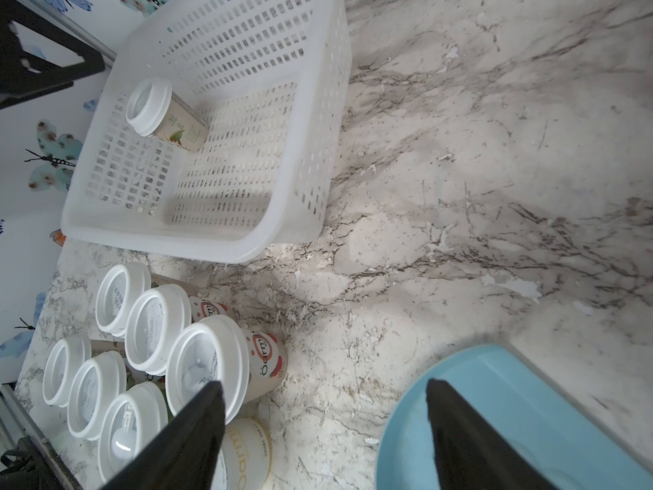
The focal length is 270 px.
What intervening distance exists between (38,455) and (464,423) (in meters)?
0.64

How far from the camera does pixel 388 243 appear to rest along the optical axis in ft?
0.74

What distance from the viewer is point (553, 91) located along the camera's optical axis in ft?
0.64

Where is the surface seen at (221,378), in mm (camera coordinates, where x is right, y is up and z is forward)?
(-68, -81, 177)

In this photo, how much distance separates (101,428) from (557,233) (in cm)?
38.7

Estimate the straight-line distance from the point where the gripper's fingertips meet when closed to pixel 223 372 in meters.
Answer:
0.11

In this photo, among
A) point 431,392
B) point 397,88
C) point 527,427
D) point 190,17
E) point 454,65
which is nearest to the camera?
point 431,392

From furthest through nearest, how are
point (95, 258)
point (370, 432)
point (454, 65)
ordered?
1. point (95, 258)
2. point (454, 65)
3. point (370, 432)

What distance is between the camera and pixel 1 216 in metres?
0.56

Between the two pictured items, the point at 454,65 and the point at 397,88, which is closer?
the point at 454,65

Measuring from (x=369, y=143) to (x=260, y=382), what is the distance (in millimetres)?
214

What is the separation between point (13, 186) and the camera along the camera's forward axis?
56.6 cm

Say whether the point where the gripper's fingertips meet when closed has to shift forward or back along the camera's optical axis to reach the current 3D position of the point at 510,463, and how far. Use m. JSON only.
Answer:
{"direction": "back", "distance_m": 0.030}

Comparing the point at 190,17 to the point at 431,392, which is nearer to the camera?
the point at 431,392

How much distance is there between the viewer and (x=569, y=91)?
0.19 meters

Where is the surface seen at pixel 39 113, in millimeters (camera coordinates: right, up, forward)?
(-638, 272, 588)

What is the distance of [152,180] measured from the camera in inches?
14.56

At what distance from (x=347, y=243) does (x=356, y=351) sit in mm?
84

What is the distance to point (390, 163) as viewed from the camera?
0.797ft

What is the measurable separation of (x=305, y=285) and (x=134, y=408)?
6.39 inches

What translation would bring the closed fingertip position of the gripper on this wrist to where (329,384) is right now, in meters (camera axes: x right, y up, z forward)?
(0.005, -0.056, 0.128)

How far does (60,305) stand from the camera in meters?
0.52

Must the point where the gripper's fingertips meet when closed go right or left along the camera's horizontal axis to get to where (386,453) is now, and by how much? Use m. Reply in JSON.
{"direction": "right", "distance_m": 0.040}

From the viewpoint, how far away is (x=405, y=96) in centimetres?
25.1

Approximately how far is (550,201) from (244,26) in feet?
1.08

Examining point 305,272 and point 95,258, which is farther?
point 95,258

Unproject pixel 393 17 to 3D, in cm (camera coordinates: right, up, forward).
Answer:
(6.8, 21.6, 28.0)
